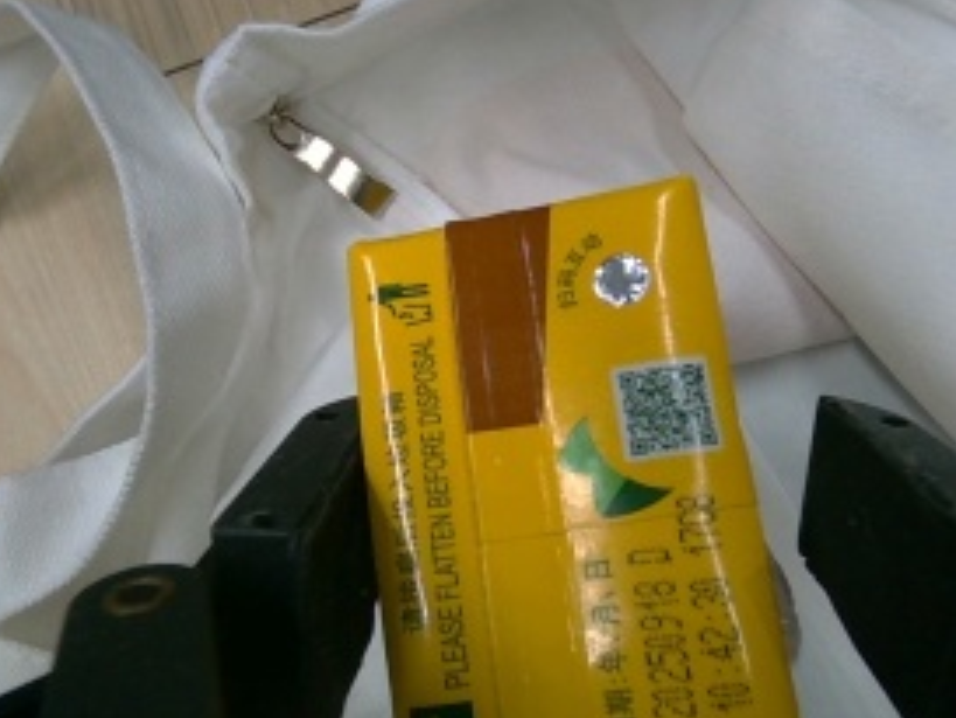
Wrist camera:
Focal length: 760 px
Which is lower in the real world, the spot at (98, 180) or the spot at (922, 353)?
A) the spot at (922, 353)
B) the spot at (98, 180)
B
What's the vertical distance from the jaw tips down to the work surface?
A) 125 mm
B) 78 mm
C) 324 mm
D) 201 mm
B
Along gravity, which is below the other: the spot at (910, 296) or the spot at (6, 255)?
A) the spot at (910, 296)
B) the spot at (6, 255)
B
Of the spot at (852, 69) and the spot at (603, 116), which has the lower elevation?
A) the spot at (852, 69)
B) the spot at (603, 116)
B
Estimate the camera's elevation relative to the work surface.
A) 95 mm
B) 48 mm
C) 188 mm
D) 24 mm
C
